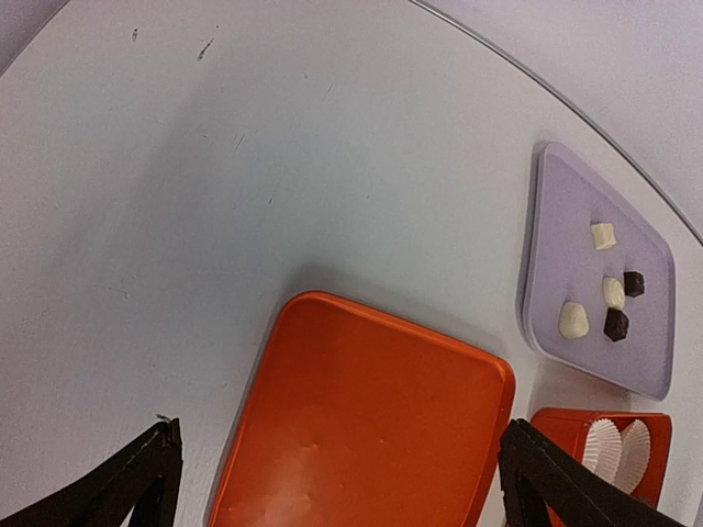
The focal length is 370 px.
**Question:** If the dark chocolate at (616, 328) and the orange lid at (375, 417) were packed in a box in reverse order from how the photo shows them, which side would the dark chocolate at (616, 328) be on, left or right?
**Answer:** Left

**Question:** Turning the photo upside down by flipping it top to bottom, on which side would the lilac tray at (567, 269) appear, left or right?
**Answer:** Right

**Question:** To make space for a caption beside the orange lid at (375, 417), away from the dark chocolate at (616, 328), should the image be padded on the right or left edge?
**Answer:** Left

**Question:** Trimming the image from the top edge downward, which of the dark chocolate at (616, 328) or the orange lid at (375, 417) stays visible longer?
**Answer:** The orange lid

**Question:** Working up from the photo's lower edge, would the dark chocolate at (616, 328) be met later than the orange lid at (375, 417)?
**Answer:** Yes

